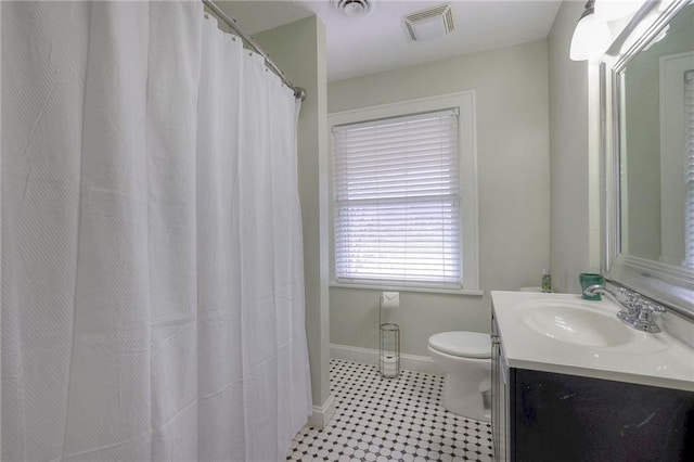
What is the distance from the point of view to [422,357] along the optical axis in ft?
7.28

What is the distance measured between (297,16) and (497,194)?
1755 millimetres

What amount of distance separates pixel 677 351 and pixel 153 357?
4.45ft

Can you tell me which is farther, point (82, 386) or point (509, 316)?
point (509, 316)

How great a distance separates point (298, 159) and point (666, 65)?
5.03ft

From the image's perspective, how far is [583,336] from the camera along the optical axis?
3.40 ft

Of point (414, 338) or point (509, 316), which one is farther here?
point (414, 338)

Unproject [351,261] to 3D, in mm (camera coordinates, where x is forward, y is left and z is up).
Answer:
(2461, -43, -274)

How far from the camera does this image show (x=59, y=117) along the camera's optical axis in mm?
571

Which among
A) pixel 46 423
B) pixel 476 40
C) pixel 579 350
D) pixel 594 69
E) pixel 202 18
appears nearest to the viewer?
pixel 46 423

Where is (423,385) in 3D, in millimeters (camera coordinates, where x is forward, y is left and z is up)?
(2039, -561, -1133)

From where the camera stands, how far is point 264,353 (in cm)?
123

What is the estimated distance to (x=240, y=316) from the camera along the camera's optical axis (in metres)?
1.08

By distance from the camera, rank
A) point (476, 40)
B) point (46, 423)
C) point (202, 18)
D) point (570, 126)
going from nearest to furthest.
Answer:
point (46, 423) → point (202, 18) → point (570, 126) → point (476, 40)

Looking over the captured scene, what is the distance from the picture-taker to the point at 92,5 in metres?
0.62

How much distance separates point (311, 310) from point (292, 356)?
284 mm

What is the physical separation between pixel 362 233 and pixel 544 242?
52.4 inches

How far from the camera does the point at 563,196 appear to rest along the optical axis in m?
1.63

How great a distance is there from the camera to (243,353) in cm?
109

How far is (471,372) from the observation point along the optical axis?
1638 millimetres

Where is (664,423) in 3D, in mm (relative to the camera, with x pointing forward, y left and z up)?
(603, -688, -417)

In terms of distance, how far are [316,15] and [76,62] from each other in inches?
56.2

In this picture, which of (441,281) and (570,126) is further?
(441,281)
